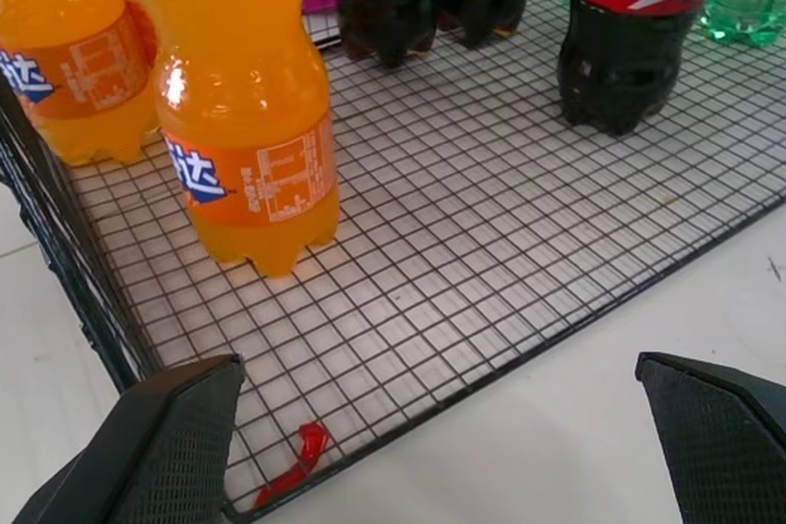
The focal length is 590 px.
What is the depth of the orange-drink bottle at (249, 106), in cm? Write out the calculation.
Actual span ≈ 5.8 cm
Opposite edges: (160, 119), (328, 96)
Span in pixels = √((328 − 160)² + (119 − 96)²) = 170 px
Distance from the camera = focal length × actual span / span in pixels = 590 × 5.8 / 170 = 20.1 cm
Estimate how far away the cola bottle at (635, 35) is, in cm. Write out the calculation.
Actual span ≈ 5.4 cm
Opposite edges: (570, 19), (682, 47)
Span in pixels = √((682 − 570)² + (47 − 19)²) = 115 px
Distance from the camera = focal length × actual span / span in pixels = 590 × 5.4 / 115 = 27.7 cm
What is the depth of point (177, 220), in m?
0.273
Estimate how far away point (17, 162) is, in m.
0.108
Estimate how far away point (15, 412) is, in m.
0.208
